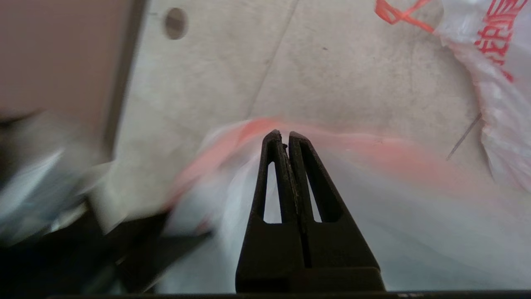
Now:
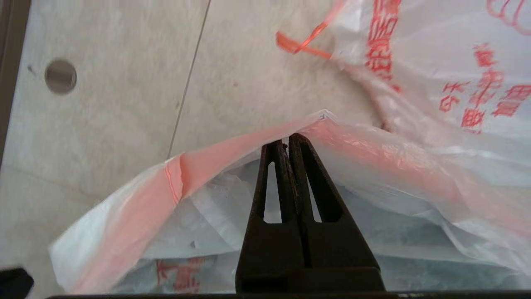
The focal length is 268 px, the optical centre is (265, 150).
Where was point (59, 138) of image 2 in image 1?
[168, 77]
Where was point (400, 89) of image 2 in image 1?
[512, 78]
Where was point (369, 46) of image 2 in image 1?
[485, 22]
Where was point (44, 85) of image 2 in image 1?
[162, 29]
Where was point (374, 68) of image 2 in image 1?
[485, 49]
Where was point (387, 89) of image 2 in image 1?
[495, 75]
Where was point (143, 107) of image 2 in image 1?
[236, 60]
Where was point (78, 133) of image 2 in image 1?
[182, 75]
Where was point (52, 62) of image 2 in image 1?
[171, 9]
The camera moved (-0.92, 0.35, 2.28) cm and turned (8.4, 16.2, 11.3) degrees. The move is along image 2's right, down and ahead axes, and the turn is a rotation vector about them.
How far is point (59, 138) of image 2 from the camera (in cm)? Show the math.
In image 1: (168, 77)
Lens distortion: small
With the camera's turn undone = (168, 77) rotated by (-8.4, -16.2, -11.3) degrees = (63, 140)
Disparity in x = 63 − 59 = 4 px, too small to triangulate
Depth ≈ 46.6 cm
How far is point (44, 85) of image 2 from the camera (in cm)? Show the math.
In image 1: (162, 29)
Lens distortion: small
With the camera's turn undone = (162, 29) rotated by (-8.4, -16.2, -11.3) degrees = (48, 89)
Disparity in x = 48 − 44 = 4 px, too small to triangulate
Depth ≈ 46.0 cm
